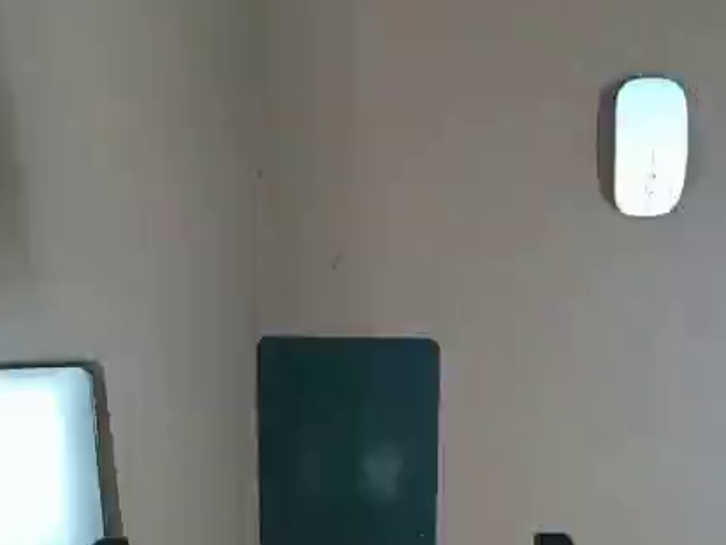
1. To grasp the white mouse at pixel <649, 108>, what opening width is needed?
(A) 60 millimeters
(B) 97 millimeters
A
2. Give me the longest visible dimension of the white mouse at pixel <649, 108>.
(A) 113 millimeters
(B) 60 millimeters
A
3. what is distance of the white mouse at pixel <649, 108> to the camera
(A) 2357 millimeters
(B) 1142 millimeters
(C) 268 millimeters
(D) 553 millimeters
D
